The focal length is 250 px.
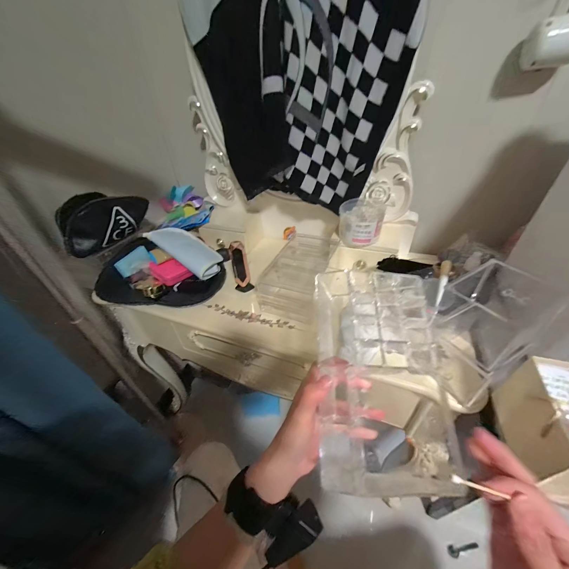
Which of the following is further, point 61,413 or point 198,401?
point 198,401

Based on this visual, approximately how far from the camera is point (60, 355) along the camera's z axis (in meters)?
0.629

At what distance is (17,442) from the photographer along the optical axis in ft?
2.004

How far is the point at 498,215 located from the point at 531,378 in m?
0.491

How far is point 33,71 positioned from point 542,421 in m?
0.862

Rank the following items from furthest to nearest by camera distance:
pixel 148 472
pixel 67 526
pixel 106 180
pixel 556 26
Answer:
1. pixel 148 472
2. pixel 67 526
3. pixel 106 180
4. pixel 556 26

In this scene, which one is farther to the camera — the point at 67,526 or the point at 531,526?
the point at 67,526

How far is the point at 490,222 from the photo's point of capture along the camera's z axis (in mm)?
674

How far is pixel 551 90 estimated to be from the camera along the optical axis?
502mm

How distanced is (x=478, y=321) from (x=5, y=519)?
1.234 meters

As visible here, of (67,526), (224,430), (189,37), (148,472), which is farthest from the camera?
(224,430)

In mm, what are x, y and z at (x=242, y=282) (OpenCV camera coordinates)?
(-111, -5, 672)

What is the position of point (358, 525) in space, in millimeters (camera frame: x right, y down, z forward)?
(244, 791, 825)

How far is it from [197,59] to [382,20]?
0.429 metres

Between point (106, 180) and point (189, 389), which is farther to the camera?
point (189, 389)

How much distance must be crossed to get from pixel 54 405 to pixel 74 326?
0.263m

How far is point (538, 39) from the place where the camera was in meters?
0.439

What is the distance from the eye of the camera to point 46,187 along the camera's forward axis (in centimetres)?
50.7

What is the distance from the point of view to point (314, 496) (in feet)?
2.808

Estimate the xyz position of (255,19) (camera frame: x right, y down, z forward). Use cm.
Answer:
(-5.6, -52.2, 49.6)

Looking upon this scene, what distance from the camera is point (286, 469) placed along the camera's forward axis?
0.260m

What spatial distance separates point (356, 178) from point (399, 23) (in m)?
0.279

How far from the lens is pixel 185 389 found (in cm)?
112.2
